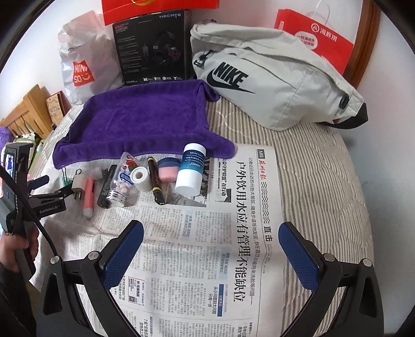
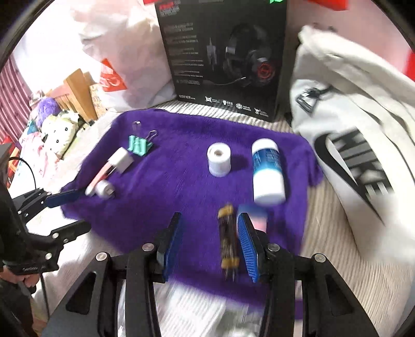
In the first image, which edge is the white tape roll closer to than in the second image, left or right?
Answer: left
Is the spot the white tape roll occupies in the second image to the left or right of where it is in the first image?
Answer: right
